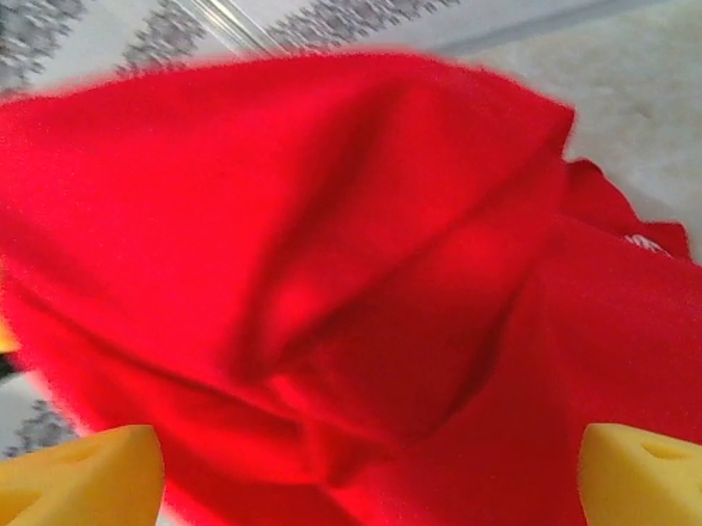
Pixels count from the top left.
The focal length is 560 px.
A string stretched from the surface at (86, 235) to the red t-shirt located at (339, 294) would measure 4.5 cm.
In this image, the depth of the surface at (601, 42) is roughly 46.8 cm.
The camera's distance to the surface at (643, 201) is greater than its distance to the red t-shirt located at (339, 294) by 27.5 cm.
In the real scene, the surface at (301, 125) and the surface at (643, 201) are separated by 34.9 cm, point to point.
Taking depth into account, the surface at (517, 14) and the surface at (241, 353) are 59.2 cm apart.
